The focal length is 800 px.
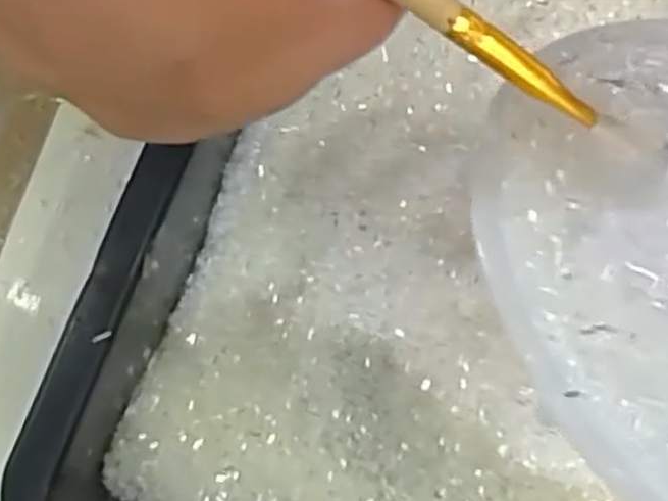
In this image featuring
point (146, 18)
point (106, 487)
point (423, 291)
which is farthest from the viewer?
point (423, 291)

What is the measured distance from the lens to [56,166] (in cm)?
31.3

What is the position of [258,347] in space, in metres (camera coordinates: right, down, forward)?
(-0.027, 0.035, 0.289)

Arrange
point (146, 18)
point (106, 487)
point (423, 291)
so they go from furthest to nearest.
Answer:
point (423, 291) → point (106, 487) → point (146, 18)

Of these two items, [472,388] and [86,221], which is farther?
[86,221]

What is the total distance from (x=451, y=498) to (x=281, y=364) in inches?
2.86

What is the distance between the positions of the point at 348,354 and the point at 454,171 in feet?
0.25

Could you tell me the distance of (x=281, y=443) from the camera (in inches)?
11.16

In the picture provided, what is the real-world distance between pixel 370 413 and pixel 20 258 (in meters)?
0.15

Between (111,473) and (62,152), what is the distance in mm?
131

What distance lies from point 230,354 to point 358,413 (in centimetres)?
5.2

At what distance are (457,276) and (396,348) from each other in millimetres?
34

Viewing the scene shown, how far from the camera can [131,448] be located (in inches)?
10.05

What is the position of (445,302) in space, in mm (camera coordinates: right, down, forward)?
(38, 18, 288)

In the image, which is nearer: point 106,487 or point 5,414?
point 106,487

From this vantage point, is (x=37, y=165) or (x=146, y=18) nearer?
(x=146, y=18)

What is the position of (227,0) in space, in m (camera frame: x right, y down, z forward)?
(-0.015, -0.036, 0.112)

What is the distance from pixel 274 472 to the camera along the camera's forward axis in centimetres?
27.5

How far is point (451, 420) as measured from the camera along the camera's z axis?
28.2cm

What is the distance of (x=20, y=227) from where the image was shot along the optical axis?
0.31m

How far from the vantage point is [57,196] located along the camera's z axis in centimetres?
31.2

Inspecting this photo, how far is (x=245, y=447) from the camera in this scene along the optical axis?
0.898 ft

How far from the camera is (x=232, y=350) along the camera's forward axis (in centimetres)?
28.5
